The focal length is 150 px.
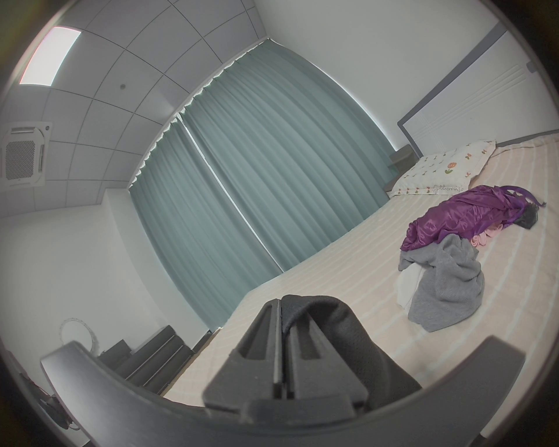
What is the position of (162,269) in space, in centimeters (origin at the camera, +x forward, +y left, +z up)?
(190.5, 178.6, -69.1)

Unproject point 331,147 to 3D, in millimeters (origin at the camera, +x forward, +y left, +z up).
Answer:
(1326, -510, 742)

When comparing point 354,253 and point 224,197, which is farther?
point 224,197

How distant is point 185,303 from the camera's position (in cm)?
189.8

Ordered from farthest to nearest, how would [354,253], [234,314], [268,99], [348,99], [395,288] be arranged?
[268,99]
[348,99]
[234,314]
[354,253]
[395,288]

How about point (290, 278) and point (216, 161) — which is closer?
point (290, 278)

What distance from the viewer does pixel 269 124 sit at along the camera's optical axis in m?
1.40

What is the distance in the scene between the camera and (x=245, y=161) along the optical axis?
1500 mm

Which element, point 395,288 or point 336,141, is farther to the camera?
point 336,141

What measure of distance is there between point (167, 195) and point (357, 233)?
2.28 m

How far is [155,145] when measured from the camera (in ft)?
5.74

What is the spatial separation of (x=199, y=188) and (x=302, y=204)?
1.22 metres

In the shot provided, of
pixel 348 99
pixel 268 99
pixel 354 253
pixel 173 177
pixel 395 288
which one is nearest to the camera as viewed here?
pixel 395 288

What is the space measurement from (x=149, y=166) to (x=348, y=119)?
9.198 feet

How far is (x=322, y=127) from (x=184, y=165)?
1.69 meters

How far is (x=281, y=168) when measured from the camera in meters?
1.44

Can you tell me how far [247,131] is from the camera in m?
1.46

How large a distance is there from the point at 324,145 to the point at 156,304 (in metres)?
2.82

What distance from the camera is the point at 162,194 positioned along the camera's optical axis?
5.917ft

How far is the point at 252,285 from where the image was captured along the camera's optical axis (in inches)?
65.65

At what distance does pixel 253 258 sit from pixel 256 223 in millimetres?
390

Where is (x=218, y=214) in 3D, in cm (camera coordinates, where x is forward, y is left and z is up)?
(163.8, 68.7, 10.8)

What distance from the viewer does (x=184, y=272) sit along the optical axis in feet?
6.16
